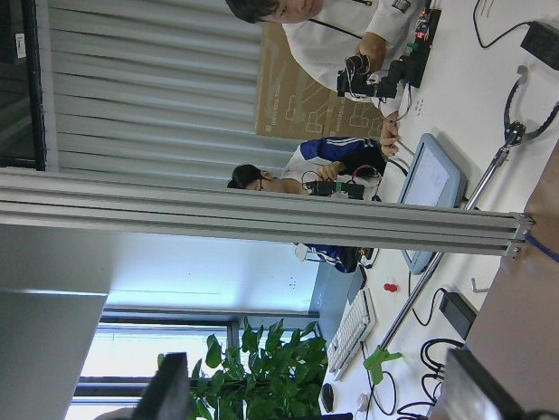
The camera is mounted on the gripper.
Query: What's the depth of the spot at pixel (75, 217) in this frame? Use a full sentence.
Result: The depth at the spot at pixel (75, 217) is 0.51 m.
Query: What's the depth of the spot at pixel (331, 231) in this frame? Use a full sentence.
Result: The depth at the spot at pixel (331, 231) is 0.57 m.
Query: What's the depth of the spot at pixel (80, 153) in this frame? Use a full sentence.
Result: The depth at the spot at pixel (80, 153) is 3.37 m.
